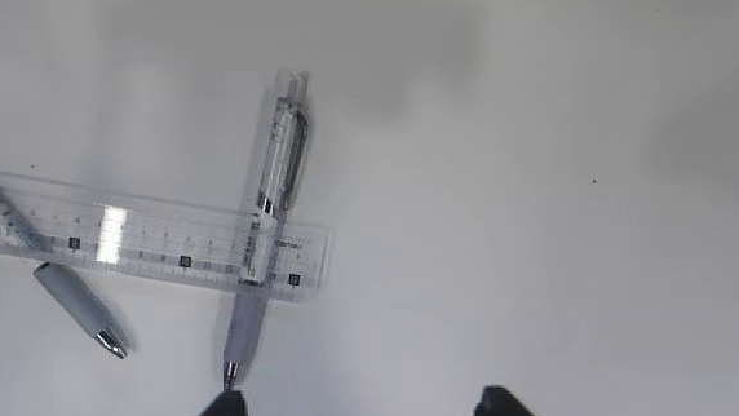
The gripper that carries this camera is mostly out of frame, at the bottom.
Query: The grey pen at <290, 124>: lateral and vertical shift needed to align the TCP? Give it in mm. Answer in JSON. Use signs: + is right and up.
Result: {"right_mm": -26, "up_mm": 17}
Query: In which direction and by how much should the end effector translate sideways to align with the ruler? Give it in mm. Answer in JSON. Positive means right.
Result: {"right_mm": -116}
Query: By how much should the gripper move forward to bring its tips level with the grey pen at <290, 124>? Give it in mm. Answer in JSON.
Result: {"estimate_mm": 187}
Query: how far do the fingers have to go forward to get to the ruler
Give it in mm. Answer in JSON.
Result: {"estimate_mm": 177}
